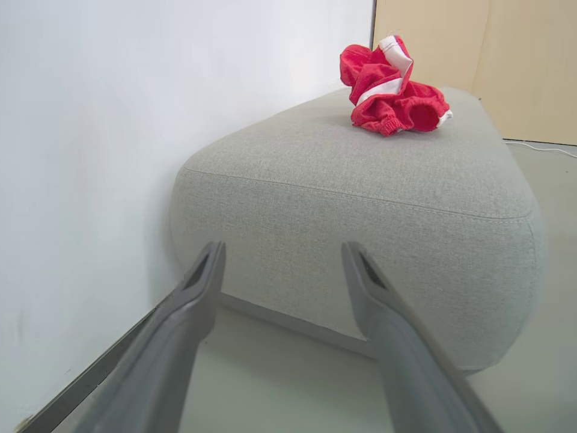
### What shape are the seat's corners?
Rounded

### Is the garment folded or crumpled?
Crumpled in a heap

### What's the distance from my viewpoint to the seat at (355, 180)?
369 mm.

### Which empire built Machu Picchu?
Machu Picchu was built by the Inca Empire.

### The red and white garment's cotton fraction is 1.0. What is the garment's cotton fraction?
The garment's cotton fraction is 1.0.

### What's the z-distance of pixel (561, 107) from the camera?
1523 mm.

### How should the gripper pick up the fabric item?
Pinch a raised fold from above and lift it gently.

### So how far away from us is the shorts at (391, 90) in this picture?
447 mm.

